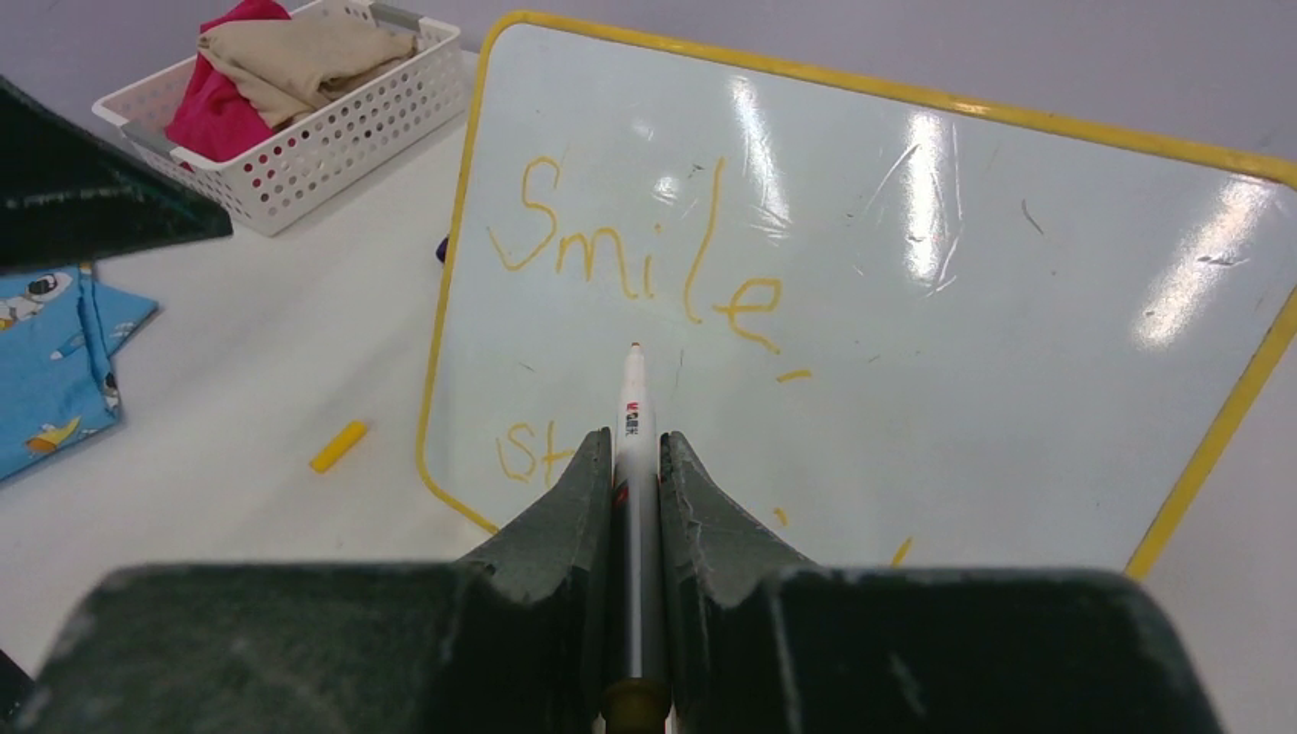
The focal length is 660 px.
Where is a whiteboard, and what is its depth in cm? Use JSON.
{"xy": [947, 302], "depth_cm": 25.3}
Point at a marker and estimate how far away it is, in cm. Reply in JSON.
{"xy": [637, 695], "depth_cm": 8.3}
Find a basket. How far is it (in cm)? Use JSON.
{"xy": [277, 182], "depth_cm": 58.6}
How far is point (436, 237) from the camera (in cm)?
59.9
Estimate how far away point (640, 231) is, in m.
0.312
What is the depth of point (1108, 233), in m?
0.223
